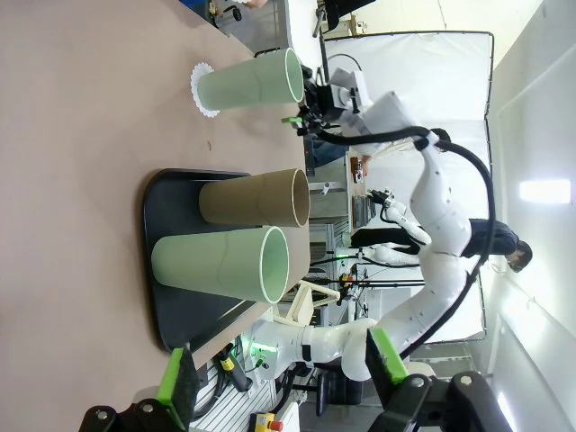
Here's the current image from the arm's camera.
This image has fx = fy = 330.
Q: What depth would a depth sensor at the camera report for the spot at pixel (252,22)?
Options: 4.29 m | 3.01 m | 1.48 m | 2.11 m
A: 2.11 m
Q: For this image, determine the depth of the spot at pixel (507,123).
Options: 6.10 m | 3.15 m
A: 3.15 m
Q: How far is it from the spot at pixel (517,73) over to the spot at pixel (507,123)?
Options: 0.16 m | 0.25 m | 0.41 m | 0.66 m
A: 0.66 m
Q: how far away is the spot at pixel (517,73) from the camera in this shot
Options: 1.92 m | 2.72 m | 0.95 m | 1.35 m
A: 2.72 m
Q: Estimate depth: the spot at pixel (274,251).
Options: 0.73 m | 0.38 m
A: 0.38 m
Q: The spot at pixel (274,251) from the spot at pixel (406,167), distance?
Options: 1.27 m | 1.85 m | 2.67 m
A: 2.67 m
